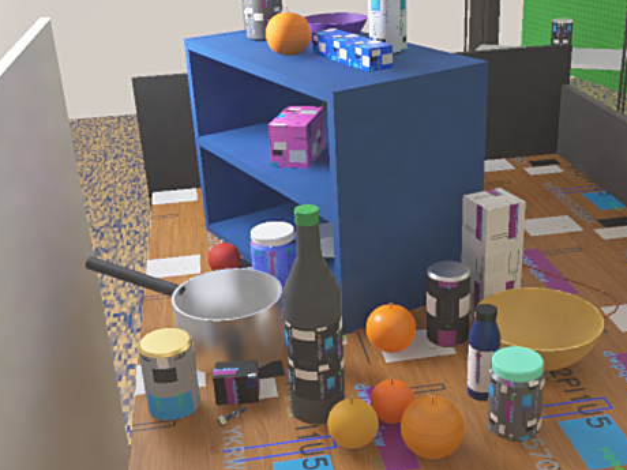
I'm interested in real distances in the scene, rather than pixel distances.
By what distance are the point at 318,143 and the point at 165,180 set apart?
58.7 cm

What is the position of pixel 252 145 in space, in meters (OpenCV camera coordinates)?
(-0.116, -0.172, 1.600)

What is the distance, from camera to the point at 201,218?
1.82 metres

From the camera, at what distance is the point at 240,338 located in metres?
1.23

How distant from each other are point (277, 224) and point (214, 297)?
159mm

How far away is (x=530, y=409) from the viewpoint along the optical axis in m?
1.04

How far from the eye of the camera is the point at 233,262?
5.040 feet

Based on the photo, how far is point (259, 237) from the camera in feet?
4.37

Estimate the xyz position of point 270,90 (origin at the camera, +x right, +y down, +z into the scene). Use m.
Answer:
(-0.088, -0.296, 1.716)

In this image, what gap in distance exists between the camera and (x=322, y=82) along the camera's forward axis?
123.5 cm

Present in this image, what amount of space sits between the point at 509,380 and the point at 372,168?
1.293 feet

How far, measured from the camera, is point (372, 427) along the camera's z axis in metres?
1.05

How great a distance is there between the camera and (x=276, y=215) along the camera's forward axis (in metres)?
1.77

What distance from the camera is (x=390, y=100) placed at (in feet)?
4.05

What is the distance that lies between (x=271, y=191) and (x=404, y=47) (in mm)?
525

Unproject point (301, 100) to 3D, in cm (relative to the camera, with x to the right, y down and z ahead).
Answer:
(-2.4, -28.4, 176.1)
